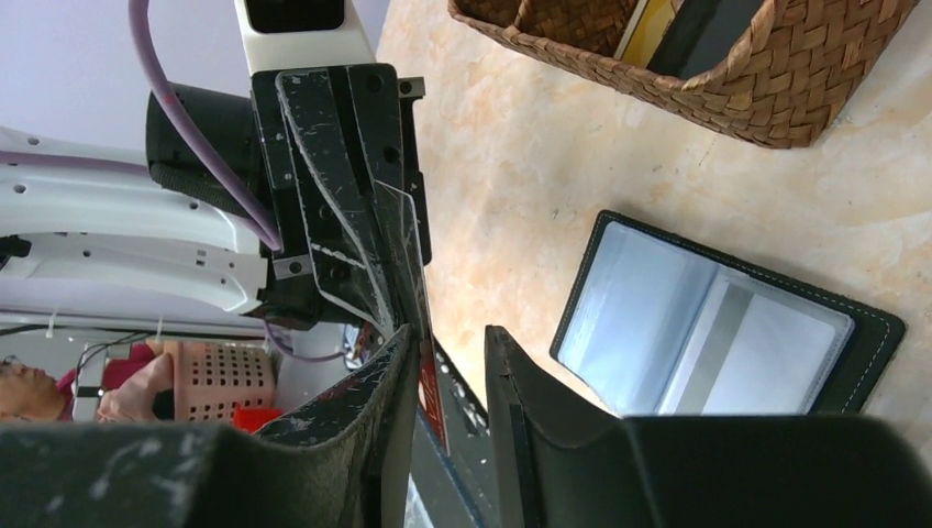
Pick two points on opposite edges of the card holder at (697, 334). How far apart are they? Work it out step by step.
Actual size ≈ 15.5 cm
Edges: (570, 296), (863, 404)
Apparent size = sqrt((863 - 570)^2 + (404 - 296)^2) = 312 px
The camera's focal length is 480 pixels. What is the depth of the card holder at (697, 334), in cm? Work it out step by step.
Distance from the camera = focal length * actual size / apparent size = 480 * 15.5 / 312 = 23.8 cm
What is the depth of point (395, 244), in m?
0.186
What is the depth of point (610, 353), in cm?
27.9
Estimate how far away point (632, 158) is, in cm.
29.3
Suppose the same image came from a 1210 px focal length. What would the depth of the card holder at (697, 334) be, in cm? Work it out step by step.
Distance from the camera = focal length * actual size / apparent size = 1210 * 15.5 / 312 = 60.1 cm
